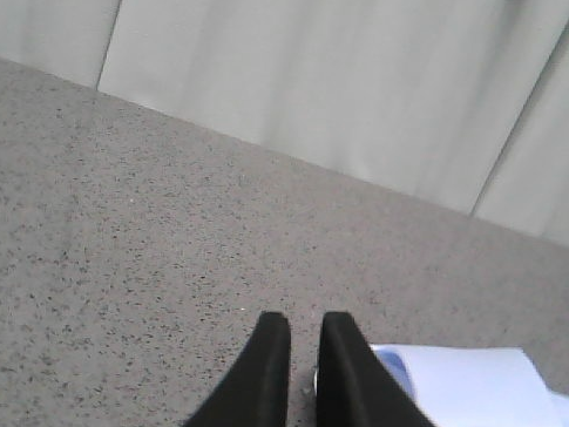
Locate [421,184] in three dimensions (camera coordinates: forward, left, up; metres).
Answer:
(0.661, -0.159, 0.033)

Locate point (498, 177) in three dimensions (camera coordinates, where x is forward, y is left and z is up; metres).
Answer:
(0.654, -0.245, 0.041)

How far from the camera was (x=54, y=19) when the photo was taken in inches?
22.78

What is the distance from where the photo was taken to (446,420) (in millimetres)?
301

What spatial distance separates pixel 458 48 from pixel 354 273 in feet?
0.900

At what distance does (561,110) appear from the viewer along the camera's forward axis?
0.611m

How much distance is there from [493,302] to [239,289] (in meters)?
0.242

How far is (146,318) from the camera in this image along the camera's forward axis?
1.143 ft

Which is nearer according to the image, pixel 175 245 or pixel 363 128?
pixel 175 245

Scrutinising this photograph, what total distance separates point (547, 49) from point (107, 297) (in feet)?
1.611

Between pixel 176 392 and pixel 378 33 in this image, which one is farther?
pixel 378 33

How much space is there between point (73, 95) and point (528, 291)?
48.3 centimetres

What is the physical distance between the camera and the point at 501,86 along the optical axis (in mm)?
601

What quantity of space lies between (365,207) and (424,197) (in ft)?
0.368

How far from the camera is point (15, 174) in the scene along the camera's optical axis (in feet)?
1.415

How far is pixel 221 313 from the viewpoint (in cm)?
37.5

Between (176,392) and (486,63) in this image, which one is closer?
(176,392)

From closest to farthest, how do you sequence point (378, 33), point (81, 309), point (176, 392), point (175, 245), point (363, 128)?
point (176, 392), point (81, 309), point (175, 245), point (378, 33), point (363, 128)

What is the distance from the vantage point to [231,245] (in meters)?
0.446

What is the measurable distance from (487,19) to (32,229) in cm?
46.1

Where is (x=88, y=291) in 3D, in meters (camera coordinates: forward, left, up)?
(0.352, 0.116, -0.046)

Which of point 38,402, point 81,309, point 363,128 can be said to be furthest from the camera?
point 363,128

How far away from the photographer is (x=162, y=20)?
1.880 ft
